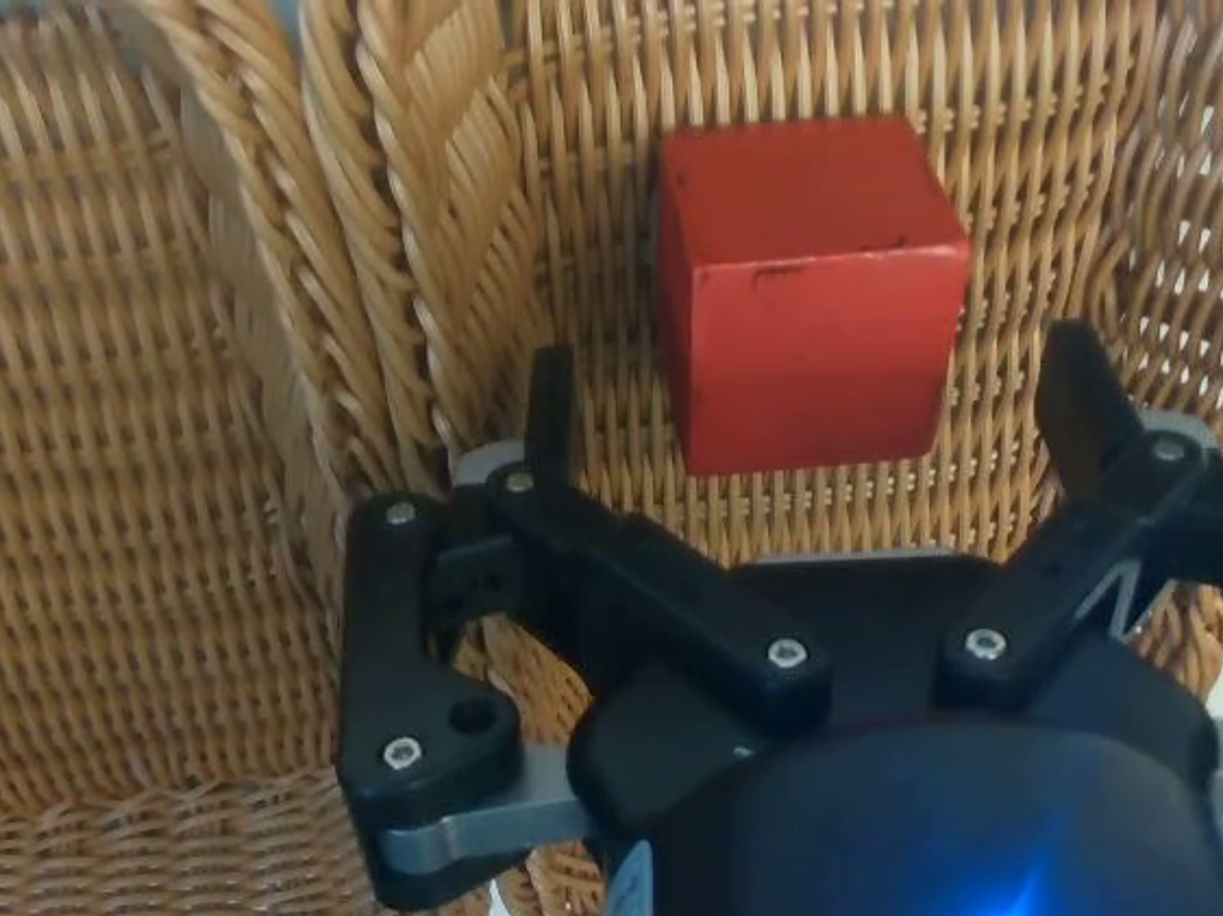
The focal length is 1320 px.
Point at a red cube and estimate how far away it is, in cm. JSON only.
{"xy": [814, 251], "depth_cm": 23.2}
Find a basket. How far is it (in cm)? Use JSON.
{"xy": [1134, 153], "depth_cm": 28.5}
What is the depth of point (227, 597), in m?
0.34
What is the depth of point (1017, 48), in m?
0.26
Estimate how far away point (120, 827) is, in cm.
38.7
